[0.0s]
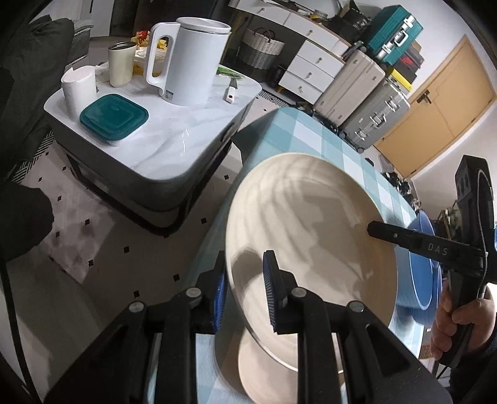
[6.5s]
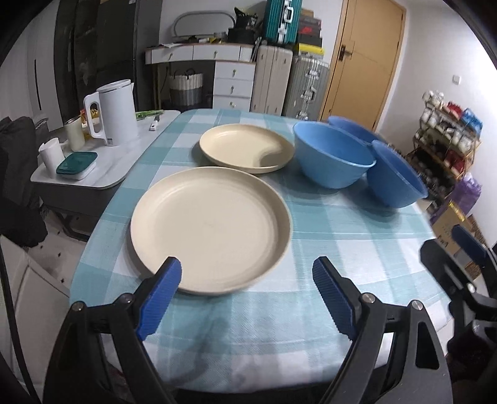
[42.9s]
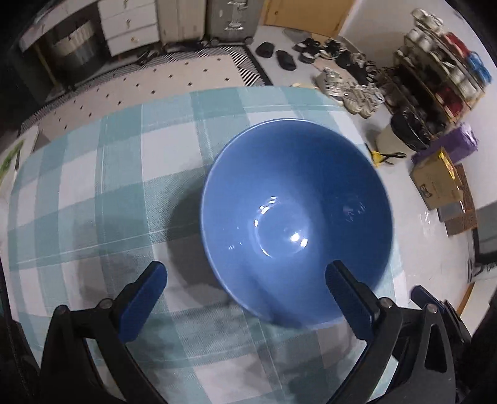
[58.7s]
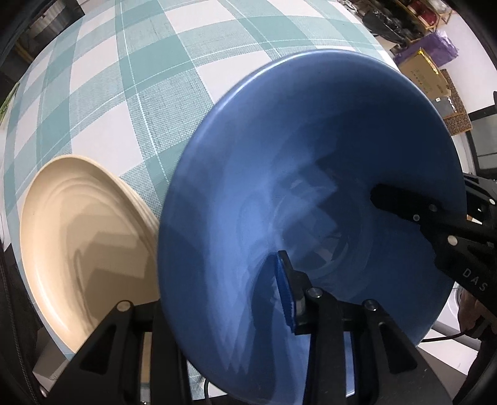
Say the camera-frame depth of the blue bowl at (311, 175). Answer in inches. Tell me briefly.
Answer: Depth: 4.7 inches.
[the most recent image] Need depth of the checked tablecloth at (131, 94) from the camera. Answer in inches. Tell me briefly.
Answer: 4.4 inches.
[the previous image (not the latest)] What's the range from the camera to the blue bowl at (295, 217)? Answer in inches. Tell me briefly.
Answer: 8.2 inches from the camera.
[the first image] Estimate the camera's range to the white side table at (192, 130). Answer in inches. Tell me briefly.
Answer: The white side table at (192, 130) sits about 15.4 inches away.
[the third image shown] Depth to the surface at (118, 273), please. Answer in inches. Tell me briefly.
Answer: It's roughly 6.7 inches from the lens.
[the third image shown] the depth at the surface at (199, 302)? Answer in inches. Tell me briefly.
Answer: I'd estimate 7.0 inches.
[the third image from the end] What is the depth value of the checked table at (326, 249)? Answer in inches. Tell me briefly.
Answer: The checked table at (326, 249) sits about 9.7 inches away.
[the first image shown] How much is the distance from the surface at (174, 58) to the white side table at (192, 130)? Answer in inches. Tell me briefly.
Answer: Somewhere around 7.3 inches.
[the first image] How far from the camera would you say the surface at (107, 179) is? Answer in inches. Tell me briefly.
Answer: Roughly 15.0 inches.
